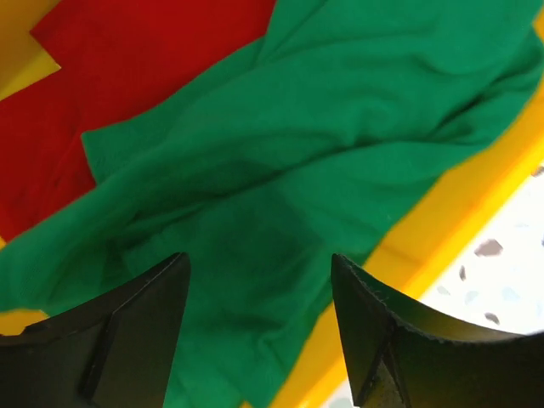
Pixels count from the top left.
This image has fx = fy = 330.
The side-to-side move that centers the gripper on the green cloth at 286,159 is 0.013 metres to the right.
